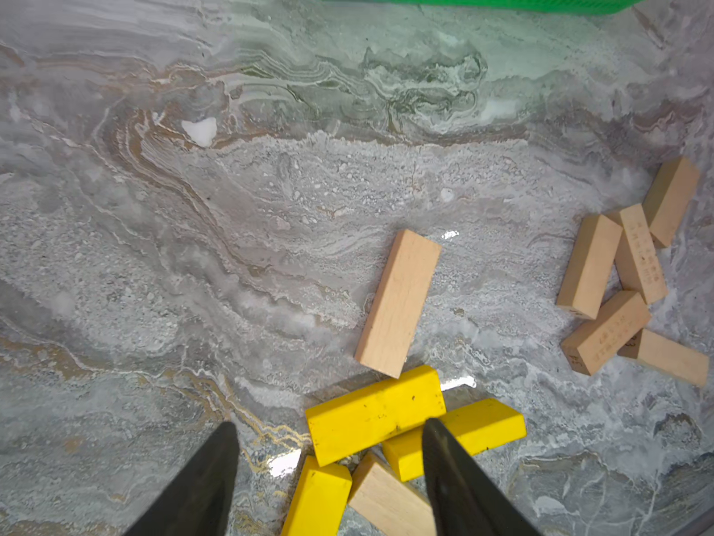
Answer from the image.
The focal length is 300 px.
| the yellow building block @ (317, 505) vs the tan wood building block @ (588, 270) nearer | the yellow building block |
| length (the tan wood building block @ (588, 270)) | 0.08 m |
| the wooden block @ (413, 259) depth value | 0.20 m |
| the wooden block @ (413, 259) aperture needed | 0.03 m |
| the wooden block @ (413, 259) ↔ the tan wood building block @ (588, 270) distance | 0.15 m |
